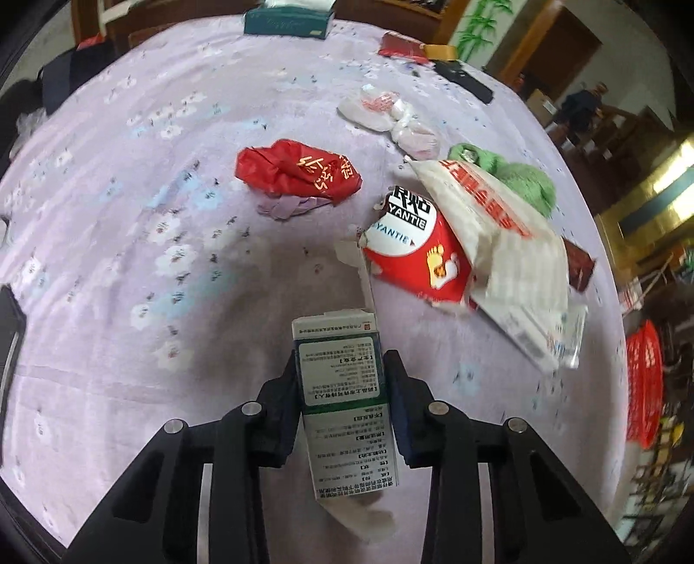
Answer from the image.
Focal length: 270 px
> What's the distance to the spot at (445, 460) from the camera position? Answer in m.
Roughly 0.055 meters
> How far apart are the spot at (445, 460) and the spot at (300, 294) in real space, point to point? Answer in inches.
Roughly 4.4 inches
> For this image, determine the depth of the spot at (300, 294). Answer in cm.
Roughly 14.5 centimeters
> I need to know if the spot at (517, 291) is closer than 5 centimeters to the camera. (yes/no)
No
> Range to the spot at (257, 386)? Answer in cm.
Roughly 12.2 centimeters
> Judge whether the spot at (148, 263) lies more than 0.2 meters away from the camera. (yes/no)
No
